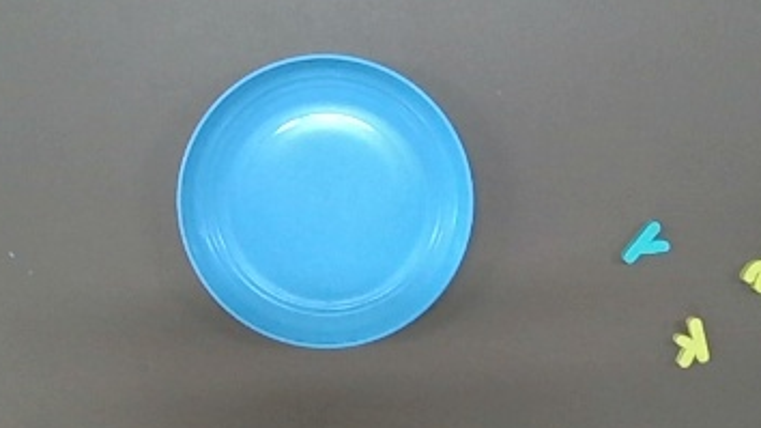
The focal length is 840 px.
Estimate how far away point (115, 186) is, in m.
0.580
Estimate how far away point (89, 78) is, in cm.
57.0
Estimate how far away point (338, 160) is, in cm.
57.1
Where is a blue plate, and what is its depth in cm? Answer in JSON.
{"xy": [325, 201], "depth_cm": 57.5}
